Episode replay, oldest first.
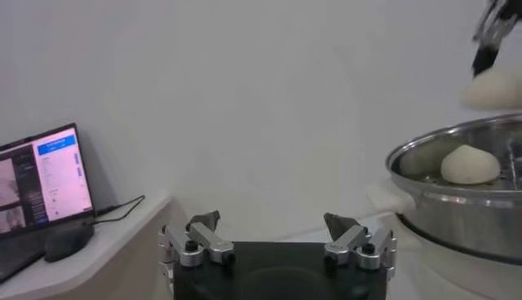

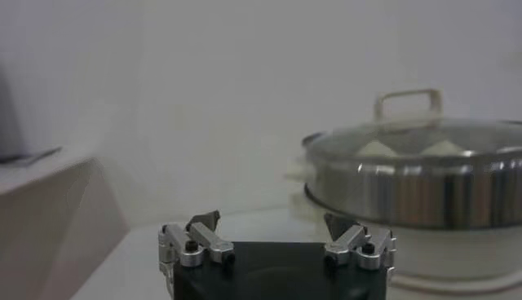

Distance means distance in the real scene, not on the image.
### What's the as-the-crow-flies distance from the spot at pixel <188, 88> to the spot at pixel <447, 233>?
57.9 centimetres.

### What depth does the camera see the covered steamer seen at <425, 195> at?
26.0 centimetres.

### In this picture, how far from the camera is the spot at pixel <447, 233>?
26.2 centimetres.

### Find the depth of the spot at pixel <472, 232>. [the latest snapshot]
25.9 centimetres.

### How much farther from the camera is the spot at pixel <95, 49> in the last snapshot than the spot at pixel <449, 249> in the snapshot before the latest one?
32.5 centimetres.

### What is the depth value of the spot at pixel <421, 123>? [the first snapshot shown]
63.0 centimetres.

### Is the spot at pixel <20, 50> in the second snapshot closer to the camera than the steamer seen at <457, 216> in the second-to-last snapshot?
No.

